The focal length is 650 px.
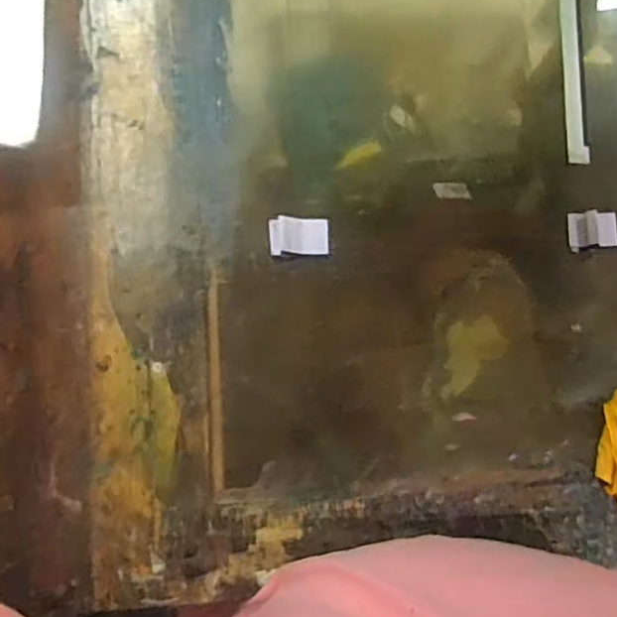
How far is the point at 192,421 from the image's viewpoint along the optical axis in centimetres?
48.7

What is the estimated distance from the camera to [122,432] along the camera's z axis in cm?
48.6

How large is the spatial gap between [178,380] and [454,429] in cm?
25.9

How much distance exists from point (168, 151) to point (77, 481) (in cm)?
24.8

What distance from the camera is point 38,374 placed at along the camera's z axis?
0.489 meters

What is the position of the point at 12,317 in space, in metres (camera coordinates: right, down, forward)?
(-0.206, 0.010, 0.494)

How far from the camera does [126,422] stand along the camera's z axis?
48.7 cm

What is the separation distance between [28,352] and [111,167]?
14.6 centimetres

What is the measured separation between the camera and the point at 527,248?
663 mm

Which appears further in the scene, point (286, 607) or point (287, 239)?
point (287, 239)

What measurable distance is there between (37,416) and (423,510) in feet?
0.942

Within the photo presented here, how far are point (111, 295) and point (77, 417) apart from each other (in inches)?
3.57

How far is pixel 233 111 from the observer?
1.683ft

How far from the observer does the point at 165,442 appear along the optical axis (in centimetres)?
48.5

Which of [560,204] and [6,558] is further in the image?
[560,204]

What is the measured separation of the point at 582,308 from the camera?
0.616 m

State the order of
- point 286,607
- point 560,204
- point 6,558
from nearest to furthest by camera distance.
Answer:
1. point 286,607
2. point 6,558
3. point 560,204

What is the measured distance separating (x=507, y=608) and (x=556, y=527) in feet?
0.582

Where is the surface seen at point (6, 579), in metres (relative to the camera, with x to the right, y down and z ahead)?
(-0.205, 0.189, 0.465)

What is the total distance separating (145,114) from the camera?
0.514 meters

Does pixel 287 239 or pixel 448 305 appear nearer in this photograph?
pixel 287 239

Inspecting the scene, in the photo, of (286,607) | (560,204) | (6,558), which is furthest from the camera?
(560,204)

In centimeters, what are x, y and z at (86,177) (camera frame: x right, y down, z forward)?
(-15.7, -9.2, 50.8)
